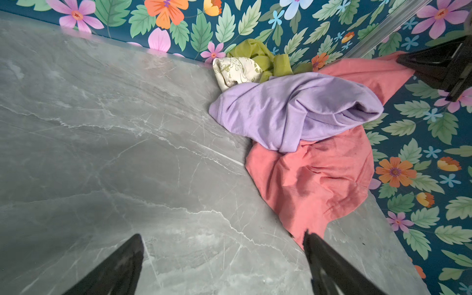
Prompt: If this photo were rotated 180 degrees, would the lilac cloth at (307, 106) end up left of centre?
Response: yes

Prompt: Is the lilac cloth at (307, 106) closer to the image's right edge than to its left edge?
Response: yes

